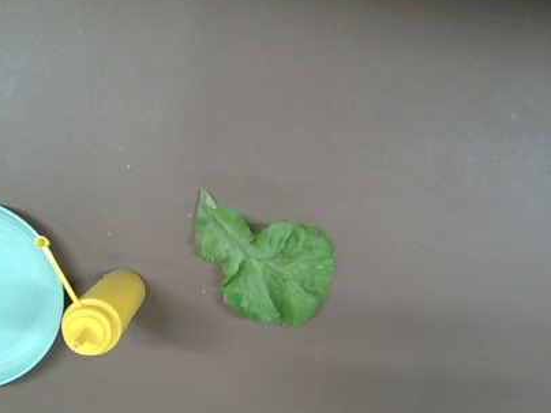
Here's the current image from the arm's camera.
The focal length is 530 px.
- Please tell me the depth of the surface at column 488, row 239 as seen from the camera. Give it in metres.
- 0.579 m
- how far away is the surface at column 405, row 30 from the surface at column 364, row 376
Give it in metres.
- 0.369 m
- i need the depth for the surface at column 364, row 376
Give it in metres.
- 0.575 m
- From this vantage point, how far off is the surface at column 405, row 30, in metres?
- 0.560 m
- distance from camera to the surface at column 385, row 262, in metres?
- 0.571 m
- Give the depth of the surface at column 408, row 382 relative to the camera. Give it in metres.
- 0.580 m
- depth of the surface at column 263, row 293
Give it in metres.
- 0.552 m
